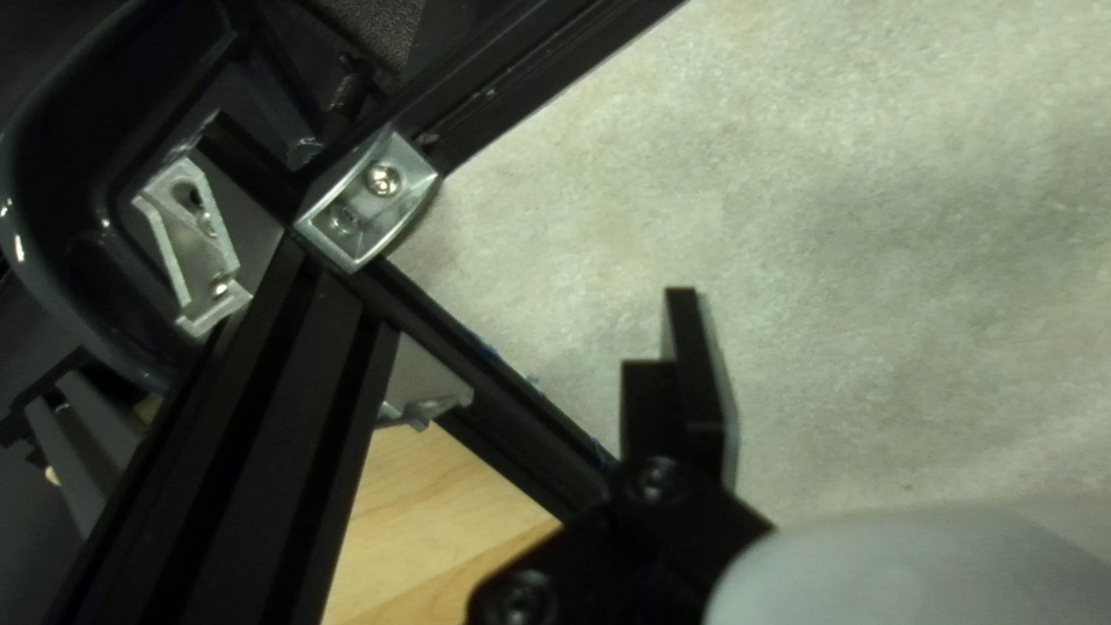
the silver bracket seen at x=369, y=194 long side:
0.035 m
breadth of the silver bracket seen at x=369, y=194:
0.023 m
